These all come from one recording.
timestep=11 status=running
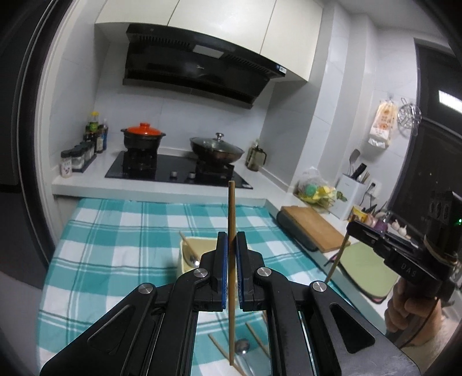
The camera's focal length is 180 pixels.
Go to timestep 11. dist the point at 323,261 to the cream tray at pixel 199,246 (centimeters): 44.8
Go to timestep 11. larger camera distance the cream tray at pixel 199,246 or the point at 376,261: point at 376,261
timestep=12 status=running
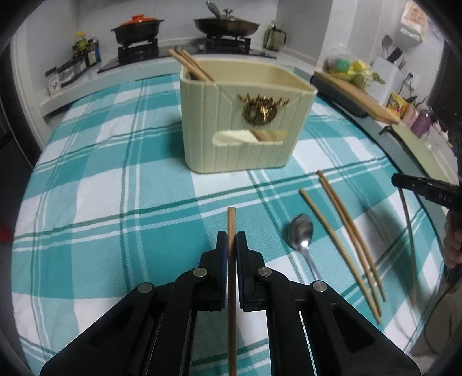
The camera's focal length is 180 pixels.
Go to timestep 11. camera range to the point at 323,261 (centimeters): 54.1
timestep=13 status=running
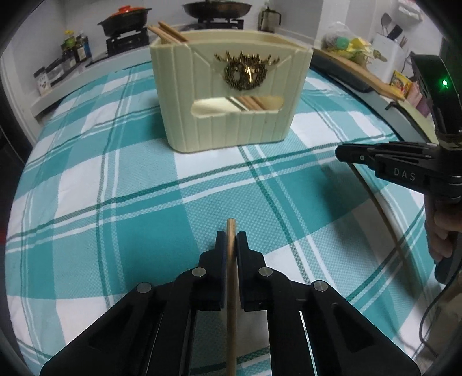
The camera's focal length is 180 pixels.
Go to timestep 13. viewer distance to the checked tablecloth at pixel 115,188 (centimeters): 16.7
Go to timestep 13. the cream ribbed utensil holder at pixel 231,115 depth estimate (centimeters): 16.9
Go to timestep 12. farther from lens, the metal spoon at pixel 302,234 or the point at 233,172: point at 233,172
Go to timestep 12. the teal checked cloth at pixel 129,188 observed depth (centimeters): 20.8
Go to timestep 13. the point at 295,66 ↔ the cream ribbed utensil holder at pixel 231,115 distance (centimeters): 8.3
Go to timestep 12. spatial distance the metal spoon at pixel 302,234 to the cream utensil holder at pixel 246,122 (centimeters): 13.5
